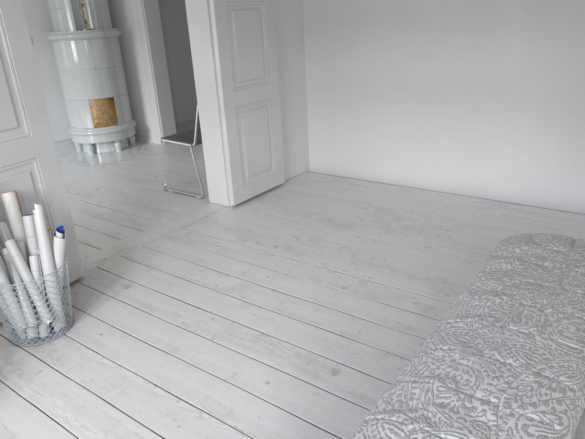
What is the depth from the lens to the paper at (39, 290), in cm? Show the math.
Edge pixels: (33, 255), (47, 337)
Real size across the view ~ 40.4 cm
Size in pixels = sqrt((47 - 33)**2 + (337 - 255)**2) = 83 px
Focal length ~ 510 px
Depth = focal length * real size / size in pixels = 510 * 40.4 / 83 = 248.2 cm
